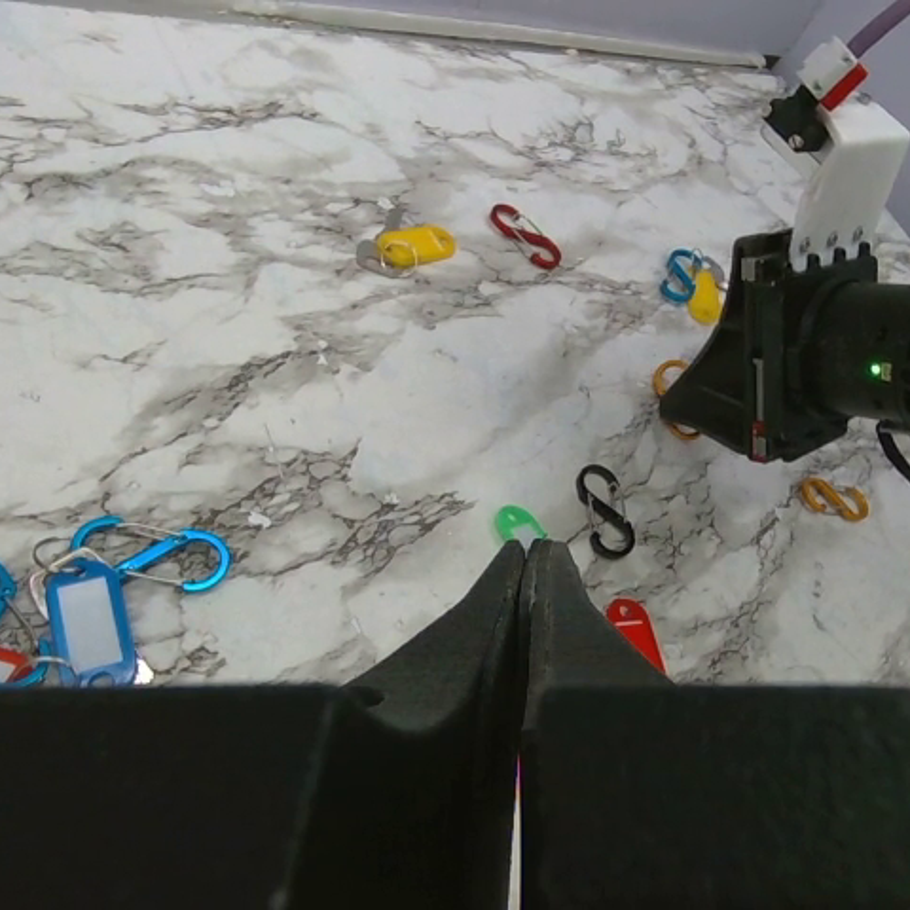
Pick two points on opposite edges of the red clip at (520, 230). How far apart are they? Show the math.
True size ≈ 5.1 cm
Endpoints: (495, 205), (556, 266)
Size in the image = √((556 − 495)² + (266 − 205)²) = 86 px
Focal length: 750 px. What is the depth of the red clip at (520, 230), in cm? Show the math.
Distance = focal length × true size ÷ size in the image = 750 × 5.1 ÷ 86 = 44.5 cm
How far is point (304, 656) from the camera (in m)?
0.276
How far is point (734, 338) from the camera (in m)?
0.348
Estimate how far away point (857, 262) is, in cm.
32.3
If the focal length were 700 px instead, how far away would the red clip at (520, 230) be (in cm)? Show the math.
Distance = focal length × true size ÷ size in the image = 700 × 5.1 ÷ 86 = 41.5 cm
